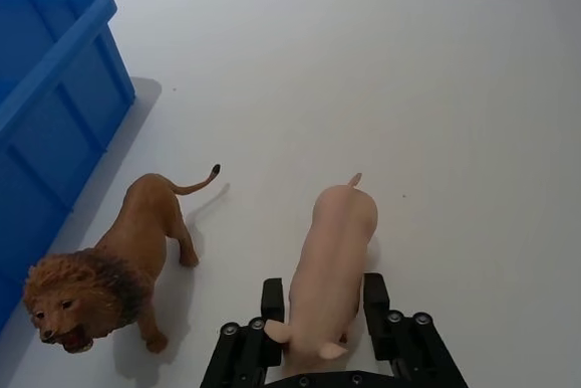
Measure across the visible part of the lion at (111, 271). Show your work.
Real span ~ 7.9 cm
Edge pixels: (81, 352), (149, 173)
Span in the image = sqrt((149 - 81)**2 + (352 - 173)**2) = 191 px
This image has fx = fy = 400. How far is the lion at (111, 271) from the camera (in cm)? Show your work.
Depth = focal length * real span / span in the image = 400 * 7.9 / 191 = 16.5 cm
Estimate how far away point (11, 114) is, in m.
0.176
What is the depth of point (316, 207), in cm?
17.9
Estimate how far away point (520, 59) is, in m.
0.317
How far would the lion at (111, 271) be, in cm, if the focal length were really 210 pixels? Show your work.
Depth = focal length * real span / span in the image = 210 * 7.9 / 191 = 8.7 cm
